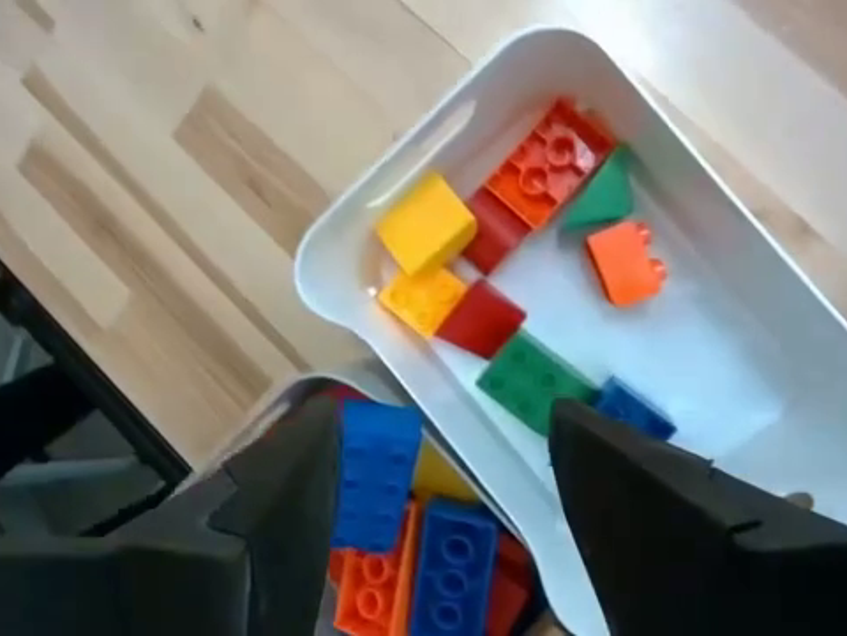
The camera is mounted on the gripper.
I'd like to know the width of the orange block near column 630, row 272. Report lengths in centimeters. ~2 centimeters
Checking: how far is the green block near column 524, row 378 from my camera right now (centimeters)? ~27 centimeters
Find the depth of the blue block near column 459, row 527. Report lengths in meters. ~0.25 meters
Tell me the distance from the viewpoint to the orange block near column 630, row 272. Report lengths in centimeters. ~24 centimeters
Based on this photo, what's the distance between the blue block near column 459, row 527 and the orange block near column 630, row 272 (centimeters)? ~13 centimeters
